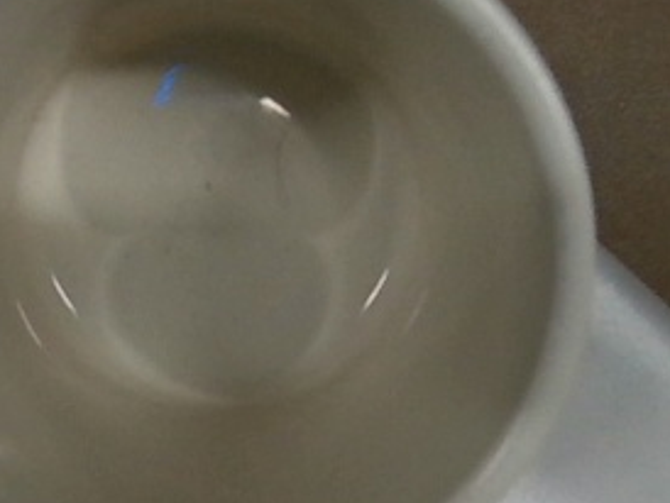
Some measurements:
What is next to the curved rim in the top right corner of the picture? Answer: a brown surface
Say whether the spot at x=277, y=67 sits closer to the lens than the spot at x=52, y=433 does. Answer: no
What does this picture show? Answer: It is a blurry close-up looking down into a pale, round cup or mug, with light reflections and a small blue streak inside.
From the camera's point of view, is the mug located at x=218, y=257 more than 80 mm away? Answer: yes
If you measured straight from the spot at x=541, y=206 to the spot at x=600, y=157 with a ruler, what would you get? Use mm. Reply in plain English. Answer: Just about 66 mm.
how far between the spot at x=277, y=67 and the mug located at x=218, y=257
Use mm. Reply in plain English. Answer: Around 39 mm, point to point.
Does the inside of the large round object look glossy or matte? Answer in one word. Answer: glossy
